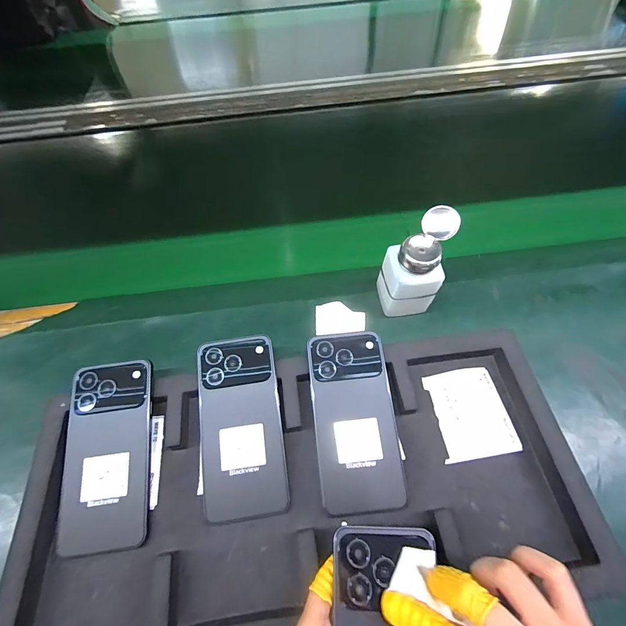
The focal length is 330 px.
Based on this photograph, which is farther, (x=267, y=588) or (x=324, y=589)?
(x=267, y=588)

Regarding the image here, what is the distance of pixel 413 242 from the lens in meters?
0.33

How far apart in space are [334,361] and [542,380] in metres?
0.23

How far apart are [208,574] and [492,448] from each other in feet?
0.91

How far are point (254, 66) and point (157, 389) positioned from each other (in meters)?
2.48

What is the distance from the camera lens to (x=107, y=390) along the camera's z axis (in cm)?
31.6

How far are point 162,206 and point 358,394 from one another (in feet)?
1.89

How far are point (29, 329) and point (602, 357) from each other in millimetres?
672

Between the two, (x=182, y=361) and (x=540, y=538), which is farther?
(x=182, y=361)

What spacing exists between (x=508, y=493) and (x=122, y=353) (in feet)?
1.40

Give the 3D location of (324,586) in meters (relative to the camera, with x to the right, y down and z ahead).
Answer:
(0.008, 0.196, 0.238)

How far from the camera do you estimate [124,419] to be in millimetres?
309

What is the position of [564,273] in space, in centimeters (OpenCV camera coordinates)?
(32.0, -5.0, 42.5)

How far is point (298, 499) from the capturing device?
29.3 cm

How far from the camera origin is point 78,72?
94.4 cm

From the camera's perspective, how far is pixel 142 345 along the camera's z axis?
38.9 cm

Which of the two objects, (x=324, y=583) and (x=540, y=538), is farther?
(x=540, y=538)

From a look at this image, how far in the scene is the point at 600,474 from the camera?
0.32 meters

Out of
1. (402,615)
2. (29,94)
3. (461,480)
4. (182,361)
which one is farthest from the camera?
(29,94)

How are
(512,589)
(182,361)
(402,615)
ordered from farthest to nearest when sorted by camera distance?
(182,361) > (402,615) > (512,589)

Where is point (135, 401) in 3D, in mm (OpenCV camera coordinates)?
(-173, 85, 316)

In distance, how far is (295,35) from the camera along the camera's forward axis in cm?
202.2

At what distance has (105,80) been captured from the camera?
0.98m
